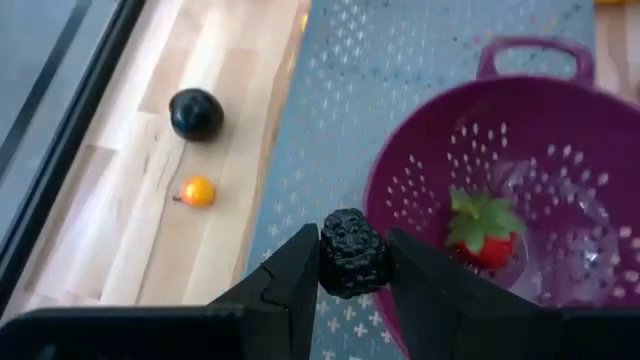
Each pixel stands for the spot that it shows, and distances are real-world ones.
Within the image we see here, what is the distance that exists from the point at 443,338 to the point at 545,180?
15.2 cm

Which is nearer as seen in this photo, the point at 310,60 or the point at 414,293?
the point at 414,293

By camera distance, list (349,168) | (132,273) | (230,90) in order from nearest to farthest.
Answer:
(349,168), (132,273), (230,90)

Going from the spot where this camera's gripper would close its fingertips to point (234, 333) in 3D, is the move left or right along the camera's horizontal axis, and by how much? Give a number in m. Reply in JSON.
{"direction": "left", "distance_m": 0.020}

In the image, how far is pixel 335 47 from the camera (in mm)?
248

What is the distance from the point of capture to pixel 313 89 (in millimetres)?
239

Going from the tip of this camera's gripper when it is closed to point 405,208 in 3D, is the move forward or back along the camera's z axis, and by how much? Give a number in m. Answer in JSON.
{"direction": "forward", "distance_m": 0.067}

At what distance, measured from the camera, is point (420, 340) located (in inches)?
3.02

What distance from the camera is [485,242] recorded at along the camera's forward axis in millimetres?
176

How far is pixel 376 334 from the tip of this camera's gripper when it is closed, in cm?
10.7

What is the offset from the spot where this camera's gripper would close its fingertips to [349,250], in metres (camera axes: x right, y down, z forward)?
(-0.002, 0.001, -0.014)

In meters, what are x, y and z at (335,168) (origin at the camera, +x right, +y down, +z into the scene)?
(0.009, -0.010, 0.220)

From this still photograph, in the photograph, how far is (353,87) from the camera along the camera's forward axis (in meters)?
0.238

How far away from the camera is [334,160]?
22.2 centimetres

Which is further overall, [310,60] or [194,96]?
[194,96]

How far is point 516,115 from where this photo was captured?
0.549ft

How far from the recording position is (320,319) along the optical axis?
0.192 meters

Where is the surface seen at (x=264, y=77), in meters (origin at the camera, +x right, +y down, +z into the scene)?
(-0.073, -0.131, 0.403)

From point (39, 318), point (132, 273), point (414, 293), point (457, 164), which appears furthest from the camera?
point (132, 273)

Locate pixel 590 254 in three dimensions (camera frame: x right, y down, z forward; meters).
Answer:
(0.135, 0.036, 0.162)

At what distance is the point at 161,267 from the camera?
13.42 inches

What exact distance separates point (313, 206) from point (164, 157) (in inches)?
9.79

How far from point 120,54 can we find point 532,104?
18.61 inches

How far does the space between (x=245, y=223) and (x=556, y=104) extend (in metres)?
0.289

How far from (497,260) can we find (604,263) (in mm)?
47

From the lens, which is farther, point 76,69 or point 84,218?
point 76,69

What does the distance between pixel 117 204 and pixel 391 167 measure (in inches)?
13.28
